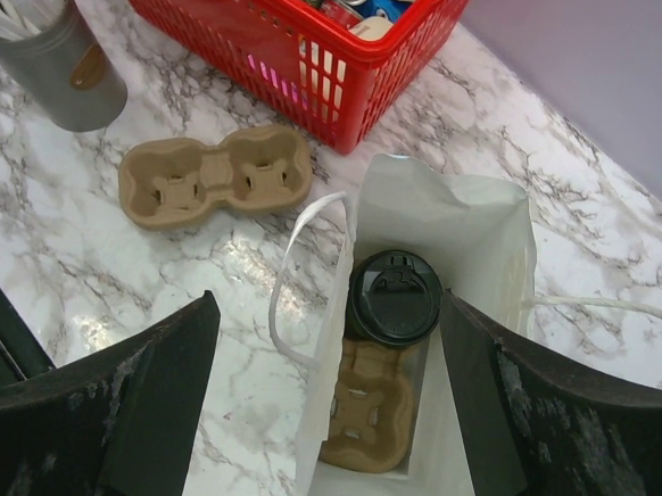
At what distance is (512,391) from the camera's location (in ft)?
0.28

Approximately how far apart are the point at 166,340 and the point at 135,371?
16mm

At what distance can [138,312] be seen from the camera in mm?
522

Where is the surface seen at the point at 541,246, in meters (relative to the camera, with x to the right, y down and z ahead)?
(0.272, -0.002, 0.563)

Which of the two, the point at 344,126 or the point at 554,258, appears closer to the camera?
the point at 344,126

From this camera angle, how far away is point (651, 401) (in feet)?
0.21

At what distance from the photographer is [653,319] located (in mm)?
538

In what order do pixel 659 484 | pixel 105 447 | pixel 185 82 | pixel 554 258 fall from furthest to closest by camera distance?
pixel 185 82 → pixel 554 258 → pixel 105 447 → pixel 659 484

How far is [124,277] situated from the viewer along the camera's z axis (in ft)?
1.75

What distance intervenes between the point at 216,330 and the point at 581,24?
59.2 centimetres

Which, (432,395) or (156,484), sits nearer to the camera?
(156,484)

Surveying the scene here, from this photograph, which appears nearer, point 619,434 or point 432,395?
point 619,434

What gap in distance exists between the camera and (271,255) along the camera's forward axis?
1.798ft

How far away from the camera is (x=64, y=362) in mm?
501

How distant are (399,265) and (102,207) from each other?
1.256ft

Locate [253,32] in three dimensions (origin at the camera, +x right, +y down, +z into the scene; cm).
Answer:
(-8.0, -22.1, 45.9)

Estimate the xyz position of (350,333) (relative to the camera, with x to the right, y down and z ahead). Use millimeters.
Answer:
(22, 92, 478)

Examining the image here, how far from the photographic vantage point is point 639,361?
0.52 metres

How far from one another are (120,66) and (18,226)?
0.25m

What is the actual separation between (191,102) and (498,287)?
0.48 m

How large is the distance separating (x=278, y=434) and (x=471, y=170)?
0.41 metres

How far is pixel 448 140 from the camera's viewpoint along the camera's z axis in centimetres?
60.8

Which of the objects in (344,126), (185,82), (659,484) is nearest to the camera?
(659,484)
